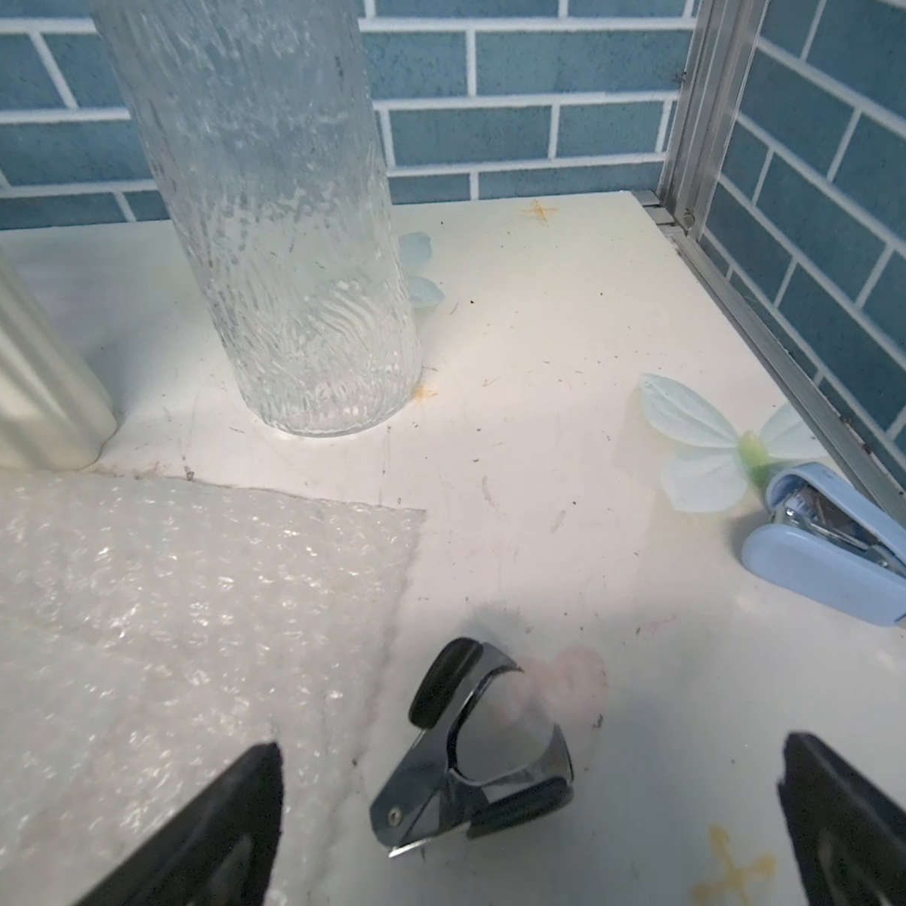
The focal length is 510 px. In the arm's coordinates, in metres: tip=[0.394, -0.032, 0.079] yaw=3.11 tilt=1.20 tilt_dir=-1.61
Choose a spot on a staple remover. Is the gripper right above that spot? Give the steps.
Staple remover: pixel (434, 783)
Where the gripper would land: (513, 816)
Offset right in the image: about -0.022 m
Offset up in the image: about 0.008 m
Image right, in the arm's axes = (cos(yaw), sin(yaw)) = (cos(3.11), sin(3.11)) = (-1.000, 0.032)
Image up, in the arm's axes = (-sin(yaw), cos(yaw)) = (-0.032, -1.000)
Move = offset right * image right + offset up * image up = -0.022 * (-1.000, 0.032) + 0.008 * (-0.032, -1.000) = (0.022, -0.009) m
Target = tip + move = (0.394, -0.032) + (0.022, -0.009) = (0.416, -0.041) m
Distance to move = sqrt(0.022^2 + (-0.009)^2) = 0.024 m
Lined up (within 0.02 m)? 0.024 >= 0.02, so no
